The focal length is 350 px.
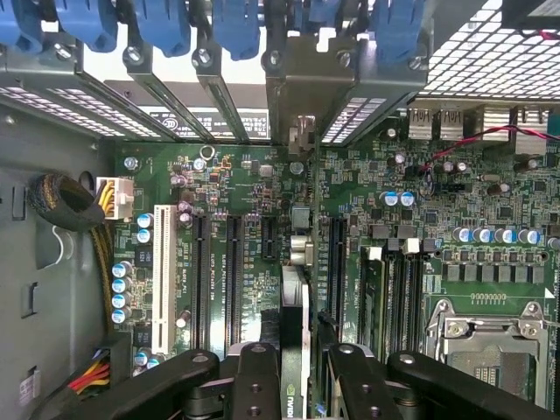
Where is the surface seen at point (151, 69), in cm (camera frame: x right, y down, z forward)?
(-3.8, -4.3, 10.2)

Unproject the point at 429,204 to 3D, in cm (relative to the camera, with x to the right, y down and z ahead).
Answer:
(9.1, -0.6, 20.8)

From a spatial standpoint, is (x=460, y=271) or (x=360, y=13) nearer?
(x=360, y=13)

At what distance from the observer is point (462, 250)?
0.684 feet

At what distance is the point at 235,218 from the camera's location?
8.14 inches

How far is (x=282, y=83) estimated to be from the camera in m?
0.107

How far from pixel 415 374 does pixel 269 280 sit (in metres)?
0.124

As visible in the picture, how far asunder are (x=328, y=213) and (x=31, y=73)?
154mm

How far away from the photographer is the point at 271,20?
0.310 ft

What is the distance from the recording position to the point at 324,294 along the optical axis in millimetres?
207

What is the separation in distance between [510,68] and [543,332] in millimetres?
167

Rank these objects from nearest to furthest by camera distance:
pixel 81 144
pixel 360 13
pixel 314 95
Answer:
pixel 360 13, pixel 314 95, pixel 81 144

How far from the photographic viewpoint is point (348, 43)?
9.7cm

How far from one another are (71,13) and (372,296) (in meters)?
0.191

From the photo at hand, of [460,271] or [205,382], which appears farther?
[460,271]

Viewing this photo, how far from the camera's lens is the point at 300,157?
205mm

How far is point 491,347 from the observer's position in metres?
0.208

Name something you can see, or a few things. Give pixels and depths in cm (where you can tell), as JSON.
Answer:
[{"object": "gpu", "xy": [295, 293]}, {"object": "CPU socket", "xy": [490, 336], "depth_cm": 20.7}]
